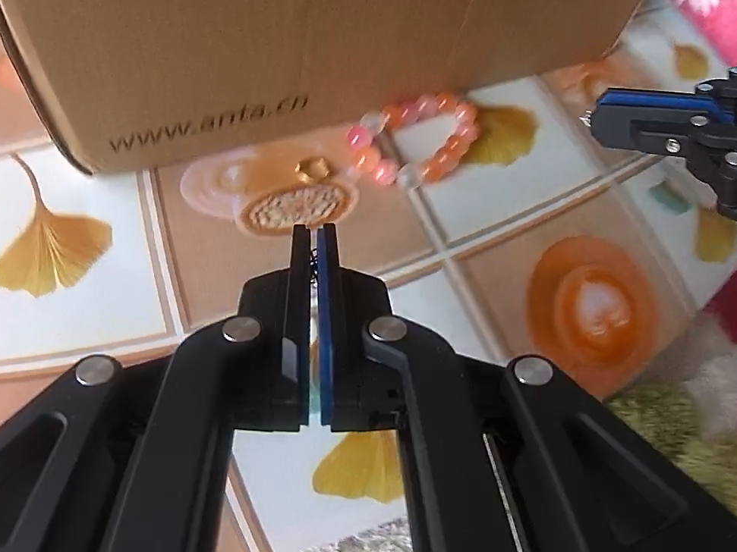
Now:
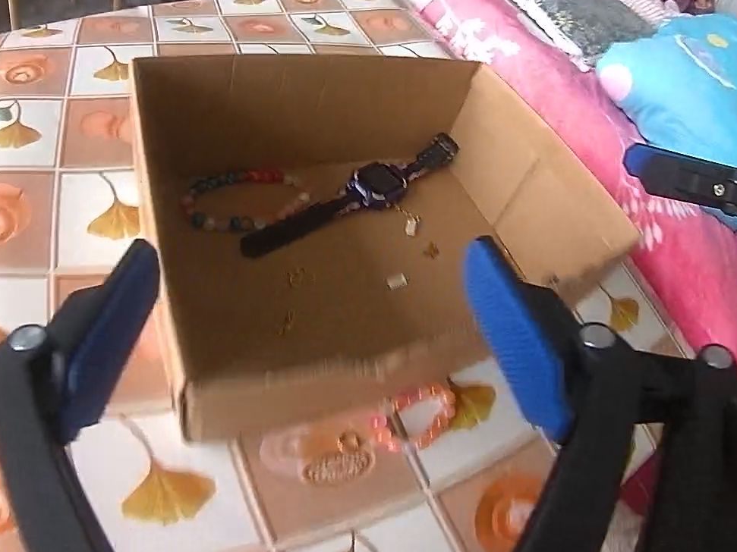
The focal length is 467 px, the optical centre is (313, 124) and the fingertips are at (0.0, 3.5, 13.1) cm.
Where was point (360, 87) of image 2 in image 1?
out of view
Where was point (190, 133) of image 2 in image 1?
out of view
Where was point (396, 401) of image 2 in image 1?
[388, 114]
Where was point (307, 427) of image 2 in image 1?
[252, 150]
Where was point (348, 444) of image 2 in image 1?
[312, 172]
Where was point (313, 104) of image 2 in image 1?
out of view
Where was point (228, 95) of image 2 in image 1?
out of view
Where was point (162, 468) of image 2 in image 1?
[48, 214]
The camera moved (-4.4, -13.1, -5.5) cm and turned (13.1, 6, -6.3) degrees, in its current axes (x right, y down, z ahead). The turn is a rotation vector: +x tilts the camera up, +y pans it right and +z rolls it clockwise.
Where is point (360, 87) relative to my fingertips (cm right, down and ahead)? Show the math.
Same point in image 1: out of view, so can't triangulate
Estimated depth ≈ 37.7 cm
Right of the camera = (x − centre x) × depth / focal length = (360 − 313) × 37.7 / 467 = 3.8 cm
Down from the camera = (y − centre y) × depth / focal length = (87 − 124) × 37.7 / 467 = -3.0 cm
Offset = (right, down, depth) − fingertips = (3.8, -3.0, 37.7) − (0.0, 3.5, 13.1) = (3.8, -6.5, 24.6) cm
Would closing now pinch that exact spot? no
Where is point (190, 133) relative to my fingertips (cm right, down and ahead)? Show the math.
Same point in image 1: out of view, so can't triangulate
Estimated depth ≈ 34.3 cm
Right of the camera ≈ -9.3 cm
Down from the camera ≈ 0.7 cm
Offset = (right, down, depth) − fingertips = (-9.3, 0.7, 34.3) − (0.0, 3.5, 13.1) = (-9.3, -2.8, 21.2) cm
Would closing now pinch that exact spot? no
